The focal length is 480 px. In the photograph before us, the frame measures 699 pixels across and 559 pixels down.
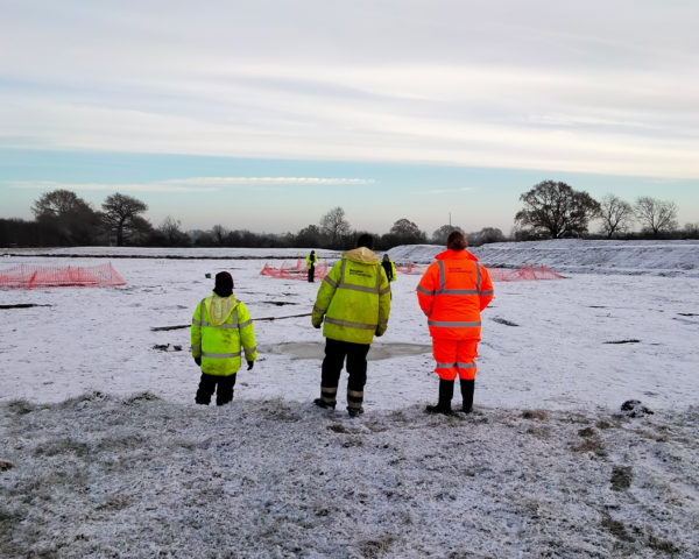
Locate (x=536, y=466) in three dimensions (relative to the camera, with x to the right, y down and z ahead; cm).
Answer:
(146, 146, 376)

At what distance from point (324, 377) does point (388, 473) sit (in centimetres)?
152

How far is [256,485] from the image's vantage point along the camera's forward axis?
11.3 feet

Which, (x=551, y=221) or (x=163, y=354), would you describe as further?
(x=551, y=221)

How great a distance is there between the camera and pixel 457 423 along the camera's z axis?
4660mm

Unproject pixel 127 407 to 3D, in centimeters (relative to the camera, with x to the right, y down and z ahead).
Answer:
(-227, 130, 492)

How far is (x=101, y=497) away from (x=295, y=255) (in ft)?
181

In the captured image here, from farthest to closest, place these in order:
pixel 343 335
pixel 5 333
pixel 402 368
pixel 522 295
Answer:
pixel 522 295 → pixel 5 333 → pixel 402 368 → pixel 343 335

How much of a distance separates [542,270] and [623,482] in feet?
87.3

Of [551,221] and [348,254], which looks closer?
[348,254]

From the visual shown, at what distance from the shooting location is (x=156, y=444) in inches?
160

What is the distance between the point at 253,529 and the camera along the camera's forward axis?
2934 mm

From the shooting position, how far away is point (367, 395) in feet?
19.0

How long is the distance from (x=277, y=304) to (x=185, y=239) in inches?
2691

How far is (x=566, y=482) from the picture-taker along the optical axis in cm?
353

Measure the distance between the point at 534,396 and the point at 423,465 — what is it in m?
2.53

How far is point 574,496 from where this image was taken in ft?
10.9

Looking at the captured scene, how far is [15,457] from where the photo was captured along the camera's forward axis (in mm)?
3750

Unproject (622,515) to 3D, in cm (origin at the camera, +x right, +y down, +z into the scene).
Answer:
(177, 153, 312)

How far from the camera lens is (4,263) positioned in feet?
105

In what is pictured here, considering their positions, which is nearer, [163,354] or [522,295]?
[163,354]

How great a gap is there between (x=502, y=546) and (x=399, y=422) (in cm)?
200

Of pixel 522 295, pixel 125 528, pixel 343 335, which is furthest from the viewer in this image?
pixel 522 295
